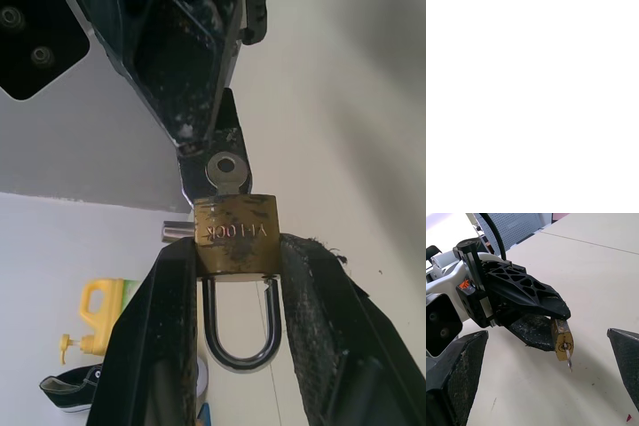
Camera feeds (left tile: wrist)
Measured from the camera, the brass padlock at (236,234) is 3.8 in away.
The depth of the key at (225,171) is 4.5 in.
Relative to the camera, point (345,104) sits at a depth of 10.2 in.
